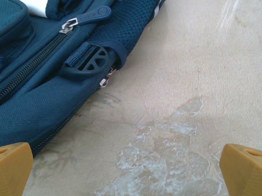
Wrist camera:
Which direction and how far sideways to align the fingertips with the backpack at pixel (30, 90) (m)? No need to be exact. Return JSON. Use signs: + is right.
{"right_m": -0.06}
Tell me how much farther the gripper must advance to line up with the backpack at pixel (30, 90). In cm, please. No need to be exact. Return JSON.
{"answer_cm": 4}
